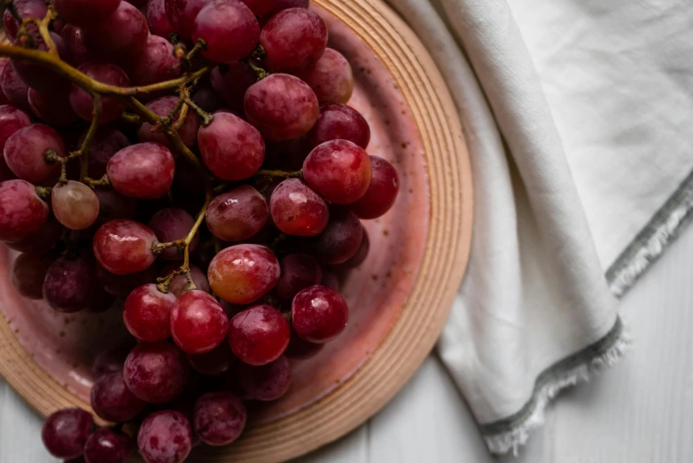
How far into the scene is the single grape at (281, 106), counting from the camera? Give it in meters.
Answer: Around 0.251 m
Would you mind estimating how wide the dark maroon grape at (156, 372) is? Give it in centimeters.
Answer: Around 2.1 cm
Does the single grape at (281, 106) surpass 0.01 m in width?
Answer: Yes
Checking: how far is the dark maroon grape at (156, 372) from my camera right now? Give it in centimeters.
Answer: Around 26.0 cm
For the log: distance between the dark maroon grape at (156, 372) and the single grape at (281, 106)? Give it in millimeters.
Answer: Around 96 mm
